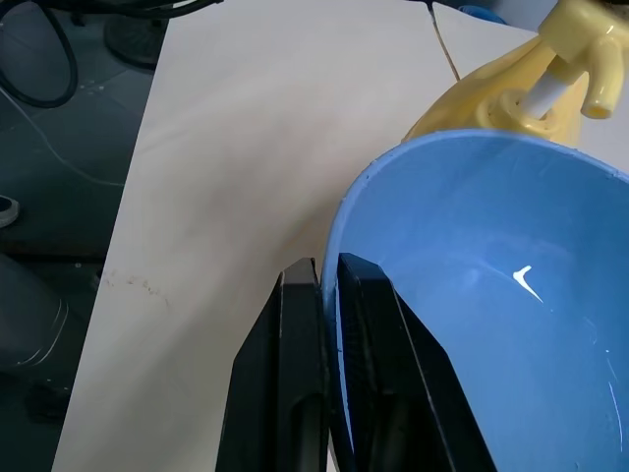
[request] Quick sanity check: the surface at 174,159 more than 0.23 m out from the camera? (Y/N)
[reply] Y
